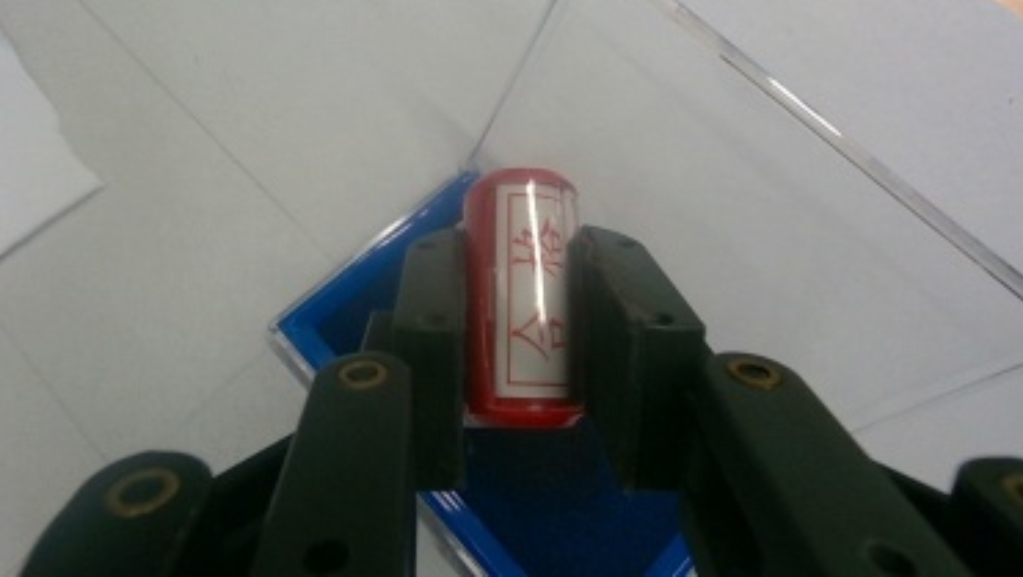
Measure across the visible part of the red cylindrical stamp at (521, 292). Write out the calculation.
True size ≈ 4.3 cm
Edge pixels: (521, 169), (521, 426)
Apparent size = 426 − 169 = 257 px
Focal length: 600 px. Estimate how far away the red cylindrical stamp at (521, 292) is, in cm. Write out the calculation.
Depth = focal length × true size ÷ apparent size = 600 × 4.3 ÷ 257 = 10.0 cm
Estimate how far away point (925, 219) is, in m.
0.232
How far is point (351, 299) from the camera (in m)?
0.188
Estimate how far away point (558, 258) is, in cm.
9.9
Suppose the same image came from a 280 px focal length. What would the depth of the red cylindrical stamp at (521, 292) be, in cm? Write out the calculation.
Depth = focal length × true size ÷ apparent size = 280 × 4.3 ÷ 257 = 4.7 cm
